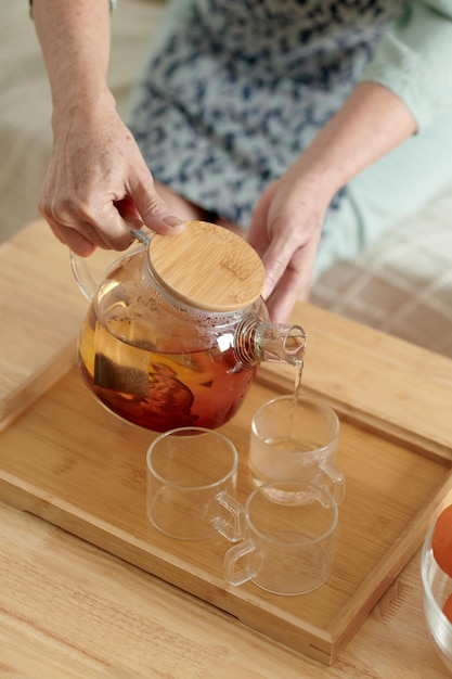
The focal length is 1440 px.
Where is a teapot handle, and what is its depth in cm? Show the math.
Position in the image: (86, 271)
Edges: (77, 281), (151, 231)
Apparent span = √((151 − 77)² + (281 − 231)²) = 89 px
Real span ≈ 7.0 cm
Distance from the camera = focal length × real span / apparent span = 1440 × 7.0 / 89 = 113.3 cm
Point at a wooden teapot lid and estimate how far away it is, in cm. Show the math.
Position in the image: (207, 267)
Edges: (149, 246), (262, 285)
Apparent span = √((262 − 149)² + (285 − 246)²) = 120 px
Real span ≈ 8.4 cm
Distance from the camera = focal length × real span / apparent span = 1440 × 8.4 / 120 = 100.8 cm
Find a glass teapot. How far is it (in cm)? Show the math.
Position in the image: (180, 328)
Edges: (87, 384), (262, 276)
Apparent span = √((262 − 87)² + (384 − 276)²) = 206 px
Real span ≈ 14.6 cm
Distance from the camera = focal length × real span / apparent span = 1440 × 14.6 / 206 = 102.1 cm
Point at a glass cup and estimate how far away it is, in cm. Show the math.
Position in the image: (284, 538)
Edges: (255, 584), (318, 486)
Apparent span = √((318 − 255)² + (584 − 486)²) = 117 px
Real span ≈ 8.0 cm
Distance from the camera = focal length × real span / apparent span = 1440 × 8.0 / 117 = 98.5 cm
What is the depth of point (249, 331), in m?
1.019
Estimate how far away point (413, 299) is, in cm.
156.2
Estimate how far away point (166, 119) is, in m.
1.510
